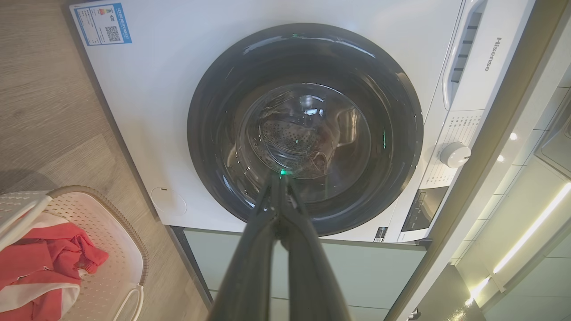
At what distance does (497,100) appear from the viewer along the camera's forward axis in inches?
14.86

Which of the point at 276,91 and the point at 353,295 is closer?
the point at 276,91

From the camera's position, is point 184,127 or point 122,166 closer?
point 184,127

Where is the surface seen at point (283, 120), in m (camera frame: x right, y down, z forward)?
(-0.004, -0.075, 0.479)

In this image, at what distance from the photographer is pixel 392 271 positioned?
2.318 ft

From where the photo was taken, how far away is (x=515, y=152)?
15.51 inches

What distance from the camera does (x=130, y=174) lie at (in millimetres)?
600

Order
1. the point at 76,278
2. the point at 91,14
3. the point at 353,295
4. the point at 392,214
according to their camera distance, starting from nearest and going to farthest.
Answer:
the point at 76,278 < the point at 91,14 < the point at 392,214 < the point at 353,295

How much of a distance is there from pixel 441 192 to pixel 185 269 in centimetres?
97.0

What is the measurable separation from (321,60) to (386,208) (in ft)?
1.159

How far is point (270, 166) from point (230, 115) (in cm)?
16.1

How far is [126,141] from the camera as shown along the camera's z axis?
1.787 ft

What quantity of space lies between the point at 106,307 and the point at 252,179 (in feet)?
1.270

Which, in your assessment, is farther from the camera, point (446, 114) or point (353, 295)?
point (353, 295)

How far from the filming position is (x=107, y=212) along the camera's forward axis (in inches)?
15.35

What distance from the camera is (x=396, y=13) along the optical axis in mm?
331

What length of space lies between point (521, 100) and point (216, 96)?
54.1 cm

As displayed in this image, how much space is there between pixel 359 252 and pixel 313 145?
1.343 ft

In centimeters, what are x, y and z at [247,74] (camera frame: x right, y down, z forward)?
(-6.7, -14.4, 39.4)

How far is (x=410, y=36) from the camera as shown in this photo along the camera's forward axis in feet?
1.128

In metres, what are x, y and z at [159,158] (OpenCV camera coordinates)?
(-0.317, 0.009, 0.553)

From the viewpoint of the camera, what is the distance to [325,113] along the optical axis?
0.451 metres

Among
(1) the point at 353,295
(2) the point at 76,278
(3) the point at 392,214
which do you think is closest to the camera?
(2) the point at 76,278
